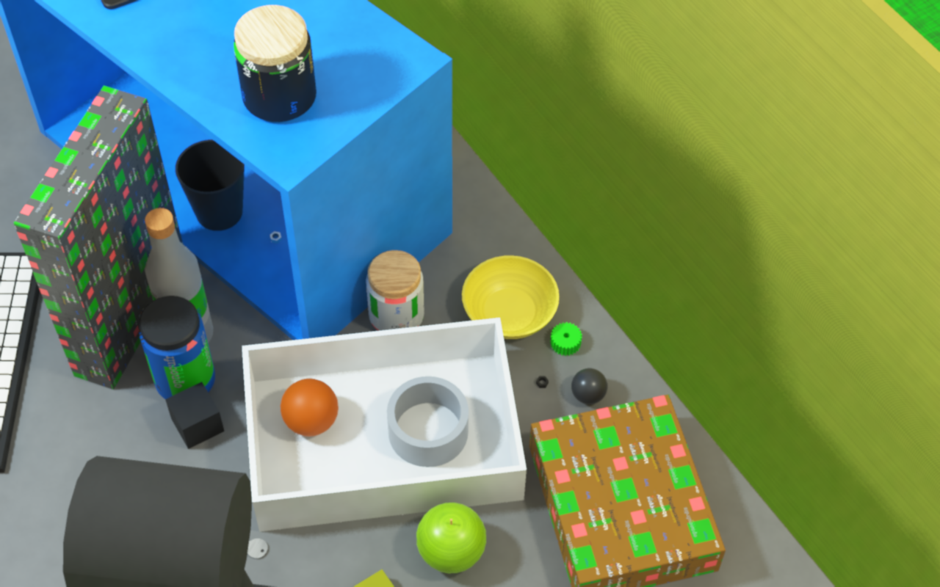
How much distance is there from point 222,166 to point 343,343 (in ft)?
1.01

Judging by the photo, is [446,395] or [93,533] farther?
[446,395]

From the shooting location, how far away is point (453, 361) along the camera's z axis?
1885 millimetres

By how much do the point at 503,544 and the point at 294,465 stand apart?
258mm

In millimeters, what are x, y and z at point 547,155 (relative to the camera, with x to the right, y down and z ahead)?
(129, -231, 2619)

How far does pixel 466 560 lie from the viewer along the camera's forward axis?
1695 millimetres

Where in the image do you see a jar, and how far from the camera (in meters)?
(175, 345), 1.747 meters

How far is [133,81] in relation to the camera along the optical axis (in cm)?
211.3

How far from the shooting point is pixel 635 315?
2.61m

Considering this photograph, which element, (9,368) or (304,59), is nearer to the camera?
(304,59)

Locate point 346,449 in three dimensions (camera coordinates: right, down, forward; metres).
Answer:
(-0.143, 0.181, 1.818)

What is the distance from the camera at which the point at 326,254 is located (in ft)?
5.79

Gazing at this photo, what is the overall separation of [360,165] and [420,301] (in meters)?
0.23

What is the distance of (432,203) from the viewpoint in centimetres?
190.0

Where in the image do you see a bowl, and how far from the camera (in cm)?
[511, 295], 193.8 cm

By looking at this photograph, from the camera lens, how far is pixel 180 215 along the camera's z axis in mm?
1990

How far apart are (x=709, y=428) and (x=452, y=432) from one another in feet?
2.92

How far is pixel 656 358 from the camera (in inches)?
103.06

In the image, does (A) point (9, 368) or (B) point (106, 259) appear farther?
(A) point (9, 368)
